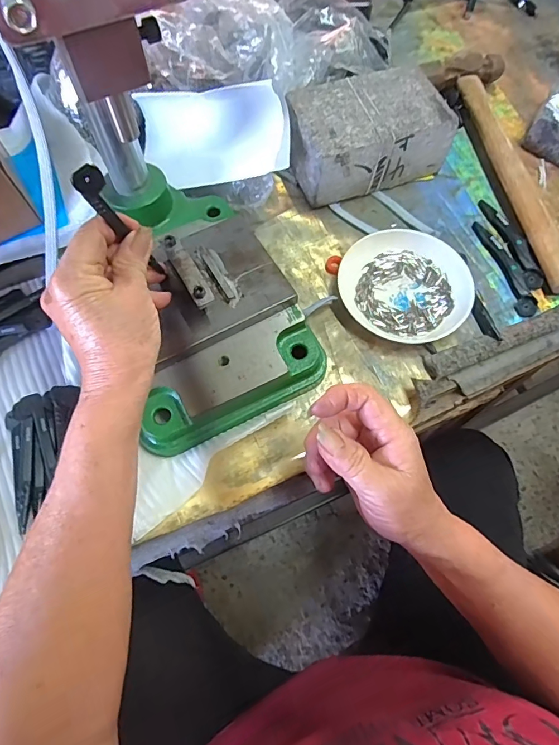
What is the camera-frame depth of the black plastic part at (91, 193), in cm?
28.7
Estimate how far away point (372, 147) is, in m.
0.43
